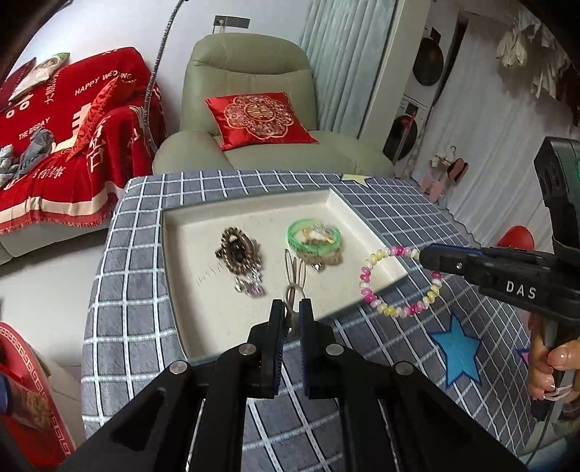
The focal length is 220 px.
How far back from the lens is the point at (154, 409)? Tell me briefly.

4.7 cm.

Say the depth of the point at (309, 262). Tell me briefly.

The depth is 29.0 cm.

Estimate the real-world distance between the point at (154, 409) and the point at (475, 258). Tell me briefly.

approx 18.8 cm

Report the point-to-point distance between the point at (457, 215) and the point at (117, 168). Tell me briefly.

It comes to 273.0 cm.

